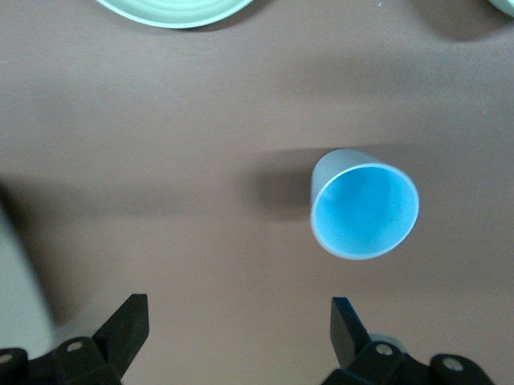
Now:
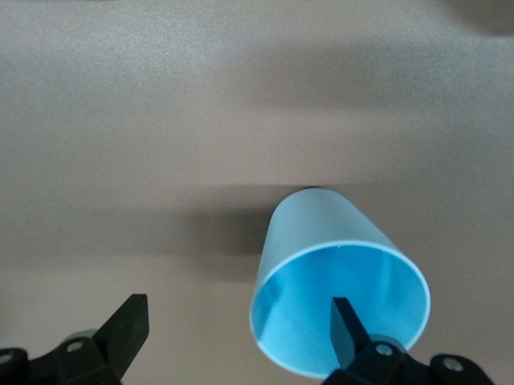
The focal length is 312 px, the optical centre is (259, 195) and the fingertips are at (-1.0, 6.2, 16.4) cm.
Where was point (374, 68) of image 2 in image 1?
[380, 67]
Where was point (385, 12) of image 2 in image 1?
[385, 30]
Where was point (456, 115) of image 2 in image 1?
[437, 95]
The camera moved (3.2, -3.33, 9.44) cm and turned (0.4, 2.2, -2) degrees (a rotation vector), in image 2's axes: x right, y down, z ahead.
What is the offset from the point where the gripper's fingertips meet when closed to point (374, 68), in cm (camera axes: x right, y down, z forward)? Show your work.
Same point in image 1: (380, 67)
Lens distortion: small
Corrected for the turn = (380, 67) rotated by (-0.4, -2.2, 2) degrees = (370, 75)
Disparity in y = 75 - 68 = 7 px, too small to triangulate
Depth by eye: about 16.9 cm
Right of the camera = (x - centre x) * depth / focal length = (374 - 259) * 16.9 / 312 = 6.2 cm
Down from the camera = (y - centre y) * depth / focal length = (68 - 195) * 16.9 / 312 = -6.9 cm
Offset = (right, down, depth) - fingertips = (6.2, -6.9, 16.9) - (-1.0, 6.2, 16.4) = (7.2, -13.1, 0.5) cm
Between the fingers? no
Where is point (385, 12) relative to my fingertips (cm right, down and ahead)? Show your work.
Same point in image 1: (385, 30)
Lens distortion: small
Corrected for the turn = (385, 30) rotated by (-0.4, -2.2, 2) degrees = (376, 39)
Disparity in y = 39 - 12 = 27 px
Pixels from centre = 39 - 195 = -156 px
Depth = (focal length * move down - pixels from centre * move ahead) / disparity = (312 * (-3.33) - (-156) * 9.44) / 27 = (-1038.96 - (-1472.64)) / 27 = 433.68 / 27 = 16.1 cm
Right of the camera: about 6.6 cm
Down from the camera: about -9.6 cm
Offset = (right, down, depth) - fingertips = (6.6, -9.6, 16.1) - (-1.0, 6.2, 16.4) = (7.6, -15.8, -0.3) cm
Between the fingers? no
